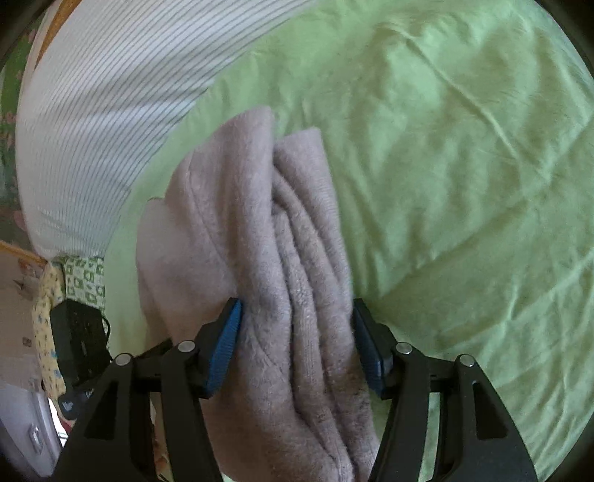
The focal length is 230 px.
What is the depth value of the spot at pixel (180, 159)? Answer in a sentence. The camera is separated from the spot at pixel (180, 159) by 293 millimetres.
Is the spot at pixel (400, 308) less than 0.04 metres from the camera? No
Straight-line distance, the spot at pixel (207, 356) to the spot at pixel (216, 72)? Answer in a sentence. Between the spot at pixel (207, 356) and the spot at pixel (216, 72), the distance is 324 millimetres.
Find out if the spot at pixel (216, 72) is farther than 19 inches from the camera No
